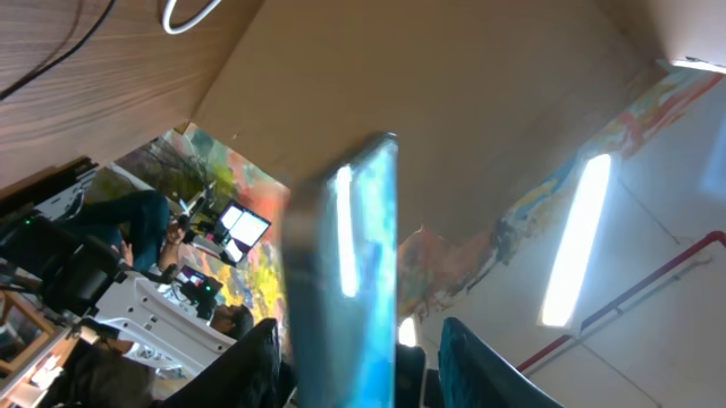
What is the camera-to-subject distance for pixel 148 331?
1.421 feet

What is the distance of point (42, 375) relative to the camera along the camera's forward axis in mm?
1723

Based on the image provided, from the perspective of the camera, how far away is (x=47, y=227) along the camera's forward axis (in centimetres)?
45.7

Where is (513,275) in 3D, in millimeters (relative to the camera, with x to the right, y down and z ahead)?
(1040, 492, 2549)

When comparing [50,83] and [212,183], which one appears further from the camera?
[212,183]

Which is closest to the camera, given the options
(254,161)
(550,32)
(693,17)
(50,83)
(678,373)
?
(50,83)

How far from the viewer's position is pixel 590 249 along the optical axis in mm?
1954

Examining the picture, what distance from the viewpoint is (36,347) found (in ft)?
6.017

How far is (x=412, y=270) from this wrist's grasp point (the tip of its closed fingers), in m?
2.773

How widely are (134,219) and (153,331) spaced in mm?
1359

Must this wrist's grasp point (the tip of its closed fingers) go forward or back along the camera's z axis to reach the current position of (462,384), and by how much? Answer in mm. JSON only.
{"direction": "back", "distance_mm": 19}

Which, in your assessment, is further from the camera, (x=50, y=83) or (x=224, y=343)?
(x=224, y=343)

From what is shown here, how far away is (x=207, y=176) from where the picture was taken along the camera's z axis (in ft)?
7.570

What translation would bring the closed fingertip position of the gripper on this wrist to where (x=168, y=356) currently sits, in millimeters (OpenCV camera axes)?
(-232, 147, 340)

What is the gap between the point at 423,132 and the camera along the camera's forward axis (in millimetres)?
902

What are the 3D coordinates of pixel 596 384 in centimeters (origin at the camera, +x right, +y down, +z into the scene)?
(143.1, 110.6, 223.9)

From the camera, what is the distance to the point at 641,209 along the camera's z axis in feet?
7.056

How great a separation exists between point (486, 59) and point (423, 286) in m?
2.259

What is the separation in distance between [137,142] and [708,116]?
9.007 ft

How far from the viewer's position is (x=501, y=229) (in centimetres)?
255.2

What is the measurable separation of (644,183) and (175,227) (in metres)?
2.684

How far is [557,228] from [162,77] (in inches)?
97.92

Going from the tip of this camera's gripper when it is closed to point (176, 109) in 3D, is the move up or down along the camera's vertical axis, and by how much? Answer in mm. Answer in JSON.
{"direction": "up", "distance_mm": 237}

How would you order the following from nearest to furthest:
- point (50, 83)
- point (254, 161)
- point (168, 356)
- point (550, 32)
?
1. point (50, 83)
2. point (168, 356)
3. point (550, 32)
4. point (254, 161)

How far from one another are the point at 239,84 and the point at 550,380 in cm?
252.6

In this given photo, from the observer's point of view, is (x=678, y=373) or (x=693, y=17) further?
(x=678, y=373)

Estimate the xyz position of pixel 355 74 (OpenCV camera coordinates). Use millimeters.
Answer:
(-18, -302, 847)
